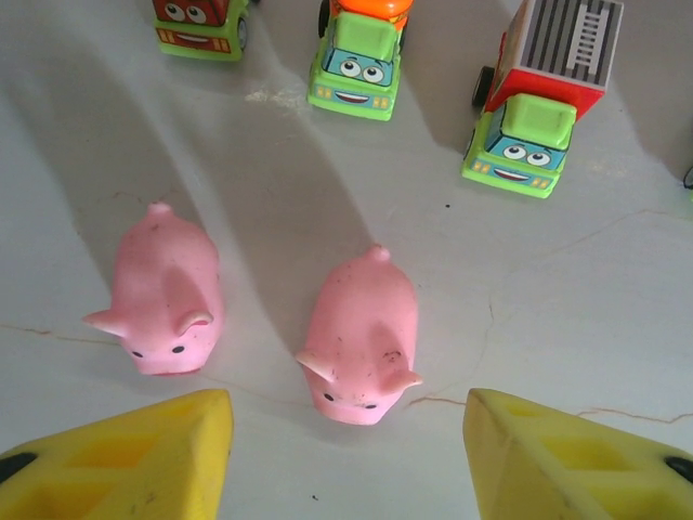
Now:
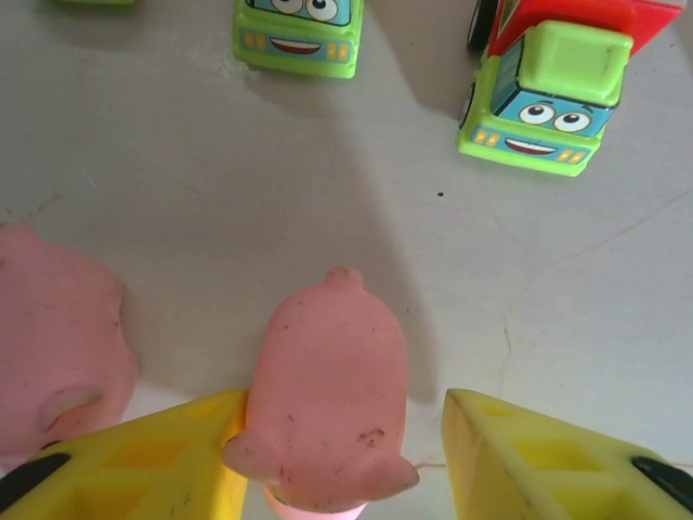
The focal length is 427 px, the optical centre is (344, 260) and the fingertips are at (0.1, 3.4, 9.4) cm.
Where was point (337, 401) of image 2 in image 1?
[371, 330]
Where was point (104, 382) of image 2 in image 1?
[213, 311]
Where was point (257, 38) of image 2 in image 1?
[326, 91]
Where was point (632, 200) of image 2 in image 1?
[587, 218]
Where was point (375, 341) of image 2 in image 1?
[397, 294]
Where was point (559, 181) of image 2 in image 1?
[533, 201]
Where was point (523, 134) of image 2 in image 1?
[506, 166]
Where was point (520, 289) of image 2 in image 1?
[502, 277]
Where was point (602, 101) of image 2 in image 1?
[557, 146]
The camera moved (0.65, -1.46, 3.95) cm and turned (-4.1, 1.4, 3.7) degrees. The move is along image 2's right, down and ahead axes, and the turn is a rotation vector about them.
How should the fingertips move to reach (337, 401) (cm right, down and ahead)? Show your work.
In image 1: (371, 330)
Lens distortion: small
Corrected for the turn = (371, 330) rotated by (4.1, -1.4, -3.7) degrees = (364, 297)
Disparity in y = 297 − 401 = -104 px
Pixels from centre = 297 − 260 = 37 px
Depth = (focal length × move down − pixels from centre × move ahead) / disparity = (427 × (-1.46) − 37 × 3.95) / (-104) = (-623.42 − 146.15) / (-104) = -769.57 / (-104) = 7.4 cm
Right of the camera = (x − centre x) × depth / focal length = (337 − 344) × 7.4 / 427 = -0.1 cm
Down from the camera = (y − centre y) × depth / focal length = (401 − 260) × 7.4 / 427 = 2.4 cm
Offset = (right, down, depth) − fingertips = (-0.1, 2.4, 7.4) − (0.1, 3.4, 9.4) = (-0.2, -1.0, -2.0) cm
Would the fingertips close on that exact spot? maybe
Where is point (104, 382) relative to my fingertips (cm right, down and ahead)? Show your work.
In image 1: (213, 311)
Lens distortion: small
Corrected for the turn = (213, 311) rotated by (4.1, -1.4, -3.7) degrees = (205, 289)
Disparity in x = 205 − 104 = 101 px
Pixels from centre = 205 − 344 = -139 px
Depth = (focal length × move right − pixels from centre × move ahead) / disparity = (427 × 0.65 − (-139) × 3.95) / 101 = (277.55 − (-549.05)) / 101 = 826.6 / 101 = 8.2 cm
Right of the camera = (x − centre x) × depth / focal length = (104 − 344) × 8.2 / 427 = -4.6 cm
Down from the camera = (y − centre y) × depth / focal length = (382 − 260) × 8.2 / 427 = 2.3 cm
Offset = (right, down, depth) − fingertips = (-4.6, 2.3, 8.2) − (0.1, 3.4, 9.4) = (-4.7, -1.1, -1.2) cm
Would the fingertips close on that exact spot? maybe
